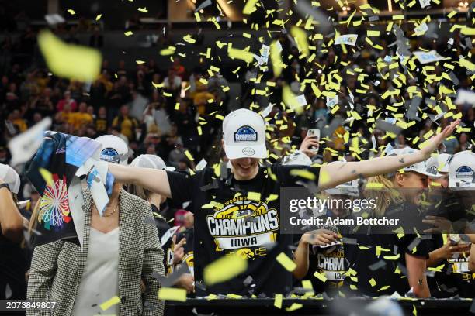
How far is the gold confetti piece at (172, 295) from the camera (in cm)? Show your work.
Edges: (158, 293), (186, 295)
Actual size ≈ 15.3 cm
Size in the image = √((186 − 158)² + (295 − 293)²) = 28 px
Focal length ≈ 850 px
Depth = focal length × actual size ÷ size in the image = 850 × 15.3 ÷ 28 = 464.5 cm
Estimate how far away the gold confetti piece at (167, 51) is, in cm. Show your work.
Edges: (159, 52), (175, 50)
Actual size ≈ 31.6 cm
Size in the image = √((175 − 159)² + (52 − 50)²) = 16 px
Depth = focal length × actual size ÷ size in the image = 850 × 31.6 ÷ 16 = 1678.8 cm
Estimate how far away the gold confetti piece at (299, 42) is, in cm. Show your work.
Edges: (294, 25), (308, 55)
Actual size ≈ 42.1 cm
Size in the image = √((308 − 294)² + (55 − 25)²) = 33 px
Depth = focal length × actual size ÷ size in the image = 850 × 42.1 ÷ 33 = 1084.4 cm
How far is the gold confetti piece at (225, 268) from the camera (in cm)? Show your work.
Edges: (204, 282), (246, 259)
Actual size ≈ 26.8 cm
Size in the image = √((246 − 204)² + (282 − 259)²) = 48 px
Depth = focal length × actual size ÷ size in the image = 850 × 26.8 ÷ 48 = 474.6 cm
